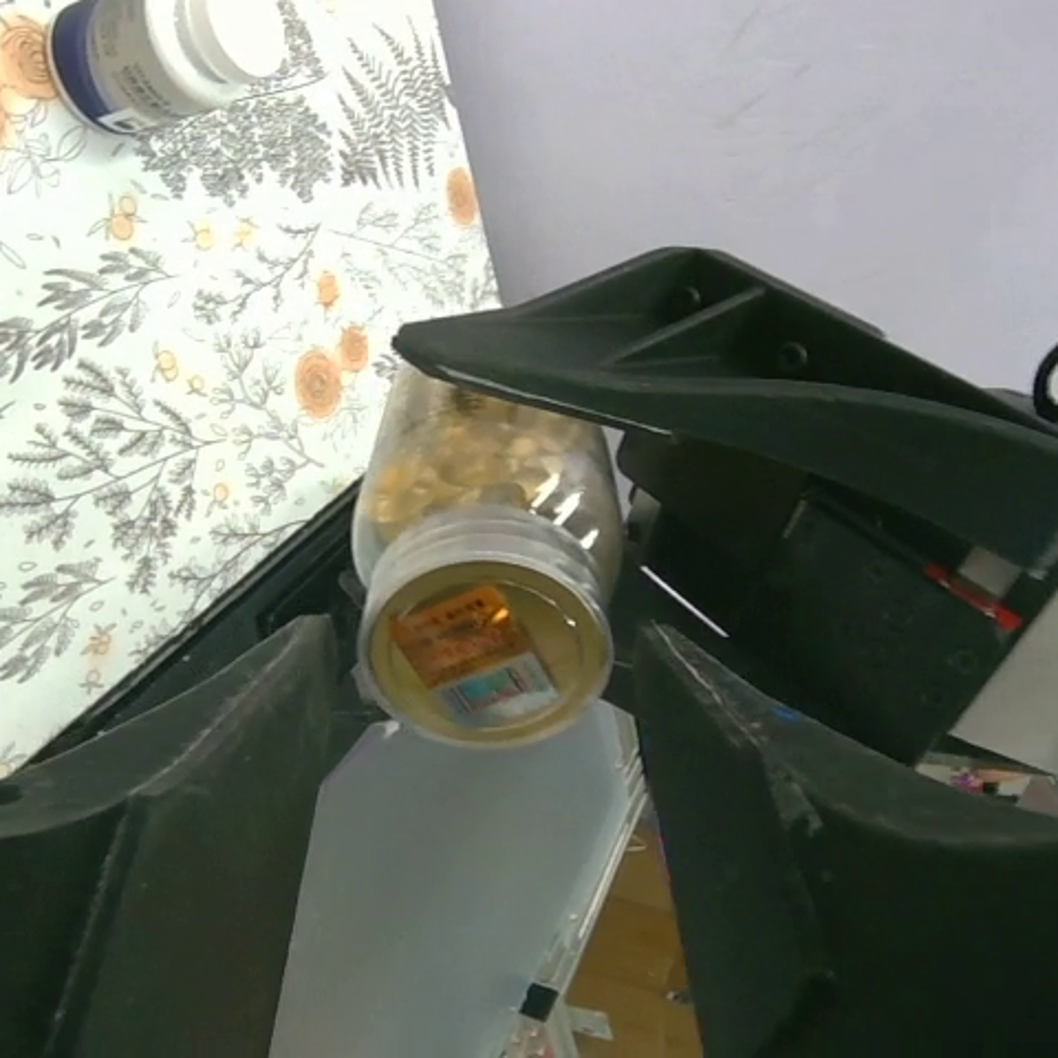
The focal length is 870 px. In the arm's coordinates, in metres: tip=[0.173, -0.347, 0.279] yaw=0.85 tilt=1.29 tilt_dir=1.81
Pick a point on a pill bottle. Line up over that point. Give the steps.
Pill bottle: at (488, 519)
Where the gripper would land: (483, 641)
Gap right in the image: about -0.016 m
Gap up in the image: about 0.021 m
Image right, in the arm's axes = (cos(yaw), sin(yaw)) = (cos(0.85), sin(0.85)) = (0.660, 0.751)
Image up, in the arm's axes = (-sin(yaw), cos(yaw)) = (-0.751, 0.660)
Move = gap right * image right + gap up * image up = -0.016 * (0.660, 0.751) + 0.021 * (-0.751, 0.660) = (-0.026, 0.002) m
Goal = tip + move = (0.173, -0.347) + (-0.026, 0.002) = (0.147, -0.345) m
Distance to move = sqrt((-0.026)^2 + 0.002^2) = 0.026 m
Lined up to begin with (within 0.02 m)? 0.026 >= 0.02, so no
